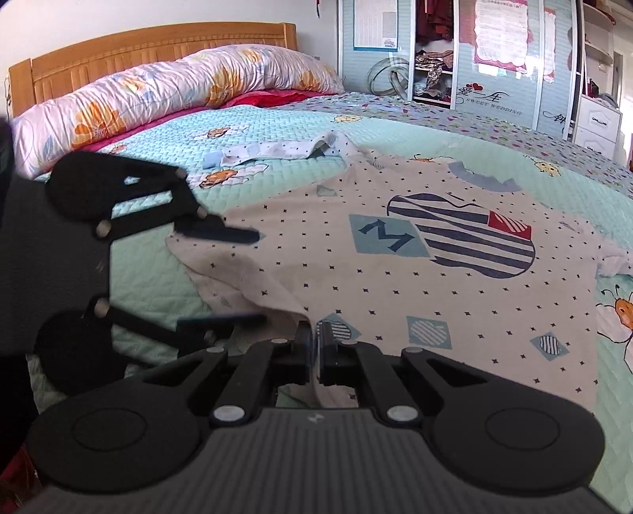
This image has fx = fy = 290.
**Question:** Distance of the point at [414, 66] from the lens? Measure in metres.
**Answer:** Depth: 1.966 m.

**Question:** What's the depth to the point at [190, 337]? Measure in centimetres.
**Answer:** The point at [190, 337] sits about 14.3 cm away.

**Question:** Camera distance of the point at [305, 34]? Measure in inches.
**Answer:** It's 72.5 in away.

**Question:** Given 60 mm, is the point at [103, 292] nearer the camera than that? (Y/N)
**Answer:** N.

